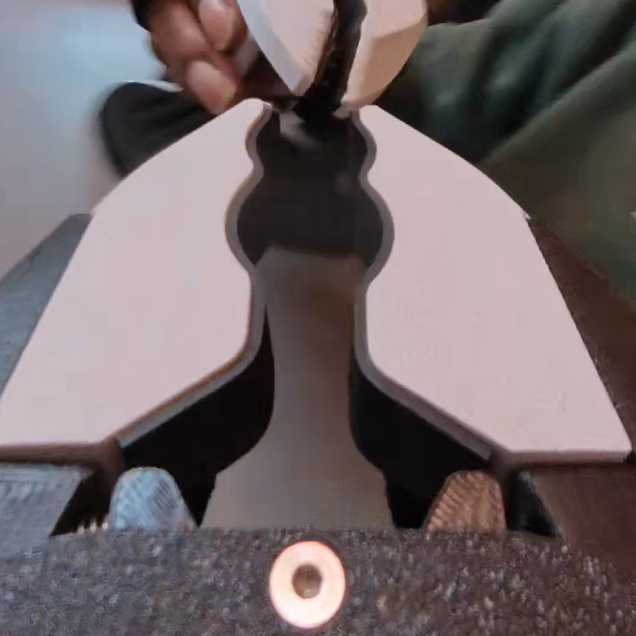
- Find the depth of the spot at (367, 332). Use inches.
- 3.1 in.
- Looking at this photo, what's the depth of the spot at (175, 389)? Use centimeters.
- 7.2 cm.
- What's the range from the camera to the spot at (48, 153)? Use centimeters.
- 30.7 cm.
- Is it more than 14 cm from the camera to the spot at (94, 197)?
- Yes.
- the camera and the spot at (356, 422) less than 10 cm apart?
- Yes.
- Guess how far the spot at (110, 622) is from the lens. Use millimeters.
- 54 mm.
